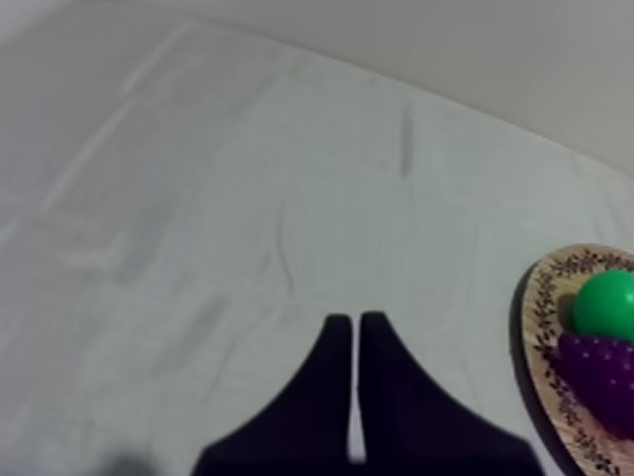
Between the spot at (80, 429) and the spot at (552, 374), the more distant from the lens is the spot at (552, 374).
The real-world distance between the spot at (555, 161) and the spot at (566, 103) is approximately 8.5 centimetres.
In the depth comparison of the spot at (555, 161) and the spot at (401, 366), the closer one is the spot at (401, 366).
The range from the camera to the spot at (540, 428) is 32.1 centimetres.
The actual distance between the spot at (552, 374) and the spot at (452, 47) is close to 43.6 centimetres.
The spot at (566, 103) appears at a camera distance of 61.9 centimetres.
